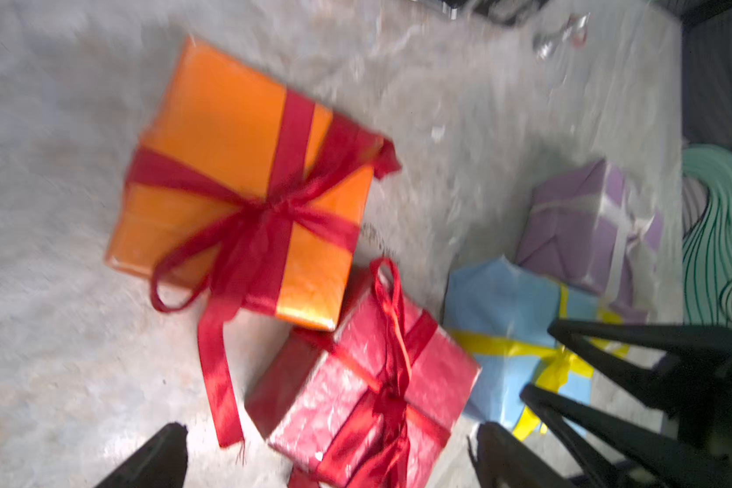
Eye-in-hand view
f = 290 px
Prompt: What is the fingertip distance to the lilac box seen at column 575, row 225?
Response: 363mm.

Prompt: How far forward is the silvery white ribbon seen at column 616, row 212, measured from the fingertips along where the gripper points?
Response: 250mm.

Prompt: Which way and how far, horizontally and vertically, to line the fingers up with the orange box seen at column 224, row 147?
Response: Left: 62mm, up: 68mm.

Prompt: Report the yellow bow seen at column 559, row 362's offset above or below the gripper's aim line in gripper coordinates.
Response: Down: 104mm.

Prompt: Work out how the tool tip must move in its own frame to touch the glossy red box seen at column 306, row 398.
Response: Left: 16mm, down: 71mm, forward: 73mm.

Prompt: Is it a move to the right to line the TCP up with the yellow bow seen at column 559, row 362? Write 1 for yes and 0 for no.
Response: 1

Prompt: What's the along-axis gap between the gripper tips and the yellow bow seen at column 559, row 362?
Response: 137mm.

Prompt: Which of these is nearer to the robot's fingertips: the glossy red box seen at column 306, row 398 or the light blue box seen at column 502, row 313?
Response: The glossy red box.

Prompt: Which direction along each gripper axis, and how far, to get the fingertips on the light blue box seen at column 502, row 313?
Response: Right: 152mm, down: 64mm, forward: 153mm.

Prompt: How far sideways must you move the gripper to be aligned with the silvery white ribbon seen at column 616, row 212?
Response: Right: 314mm.

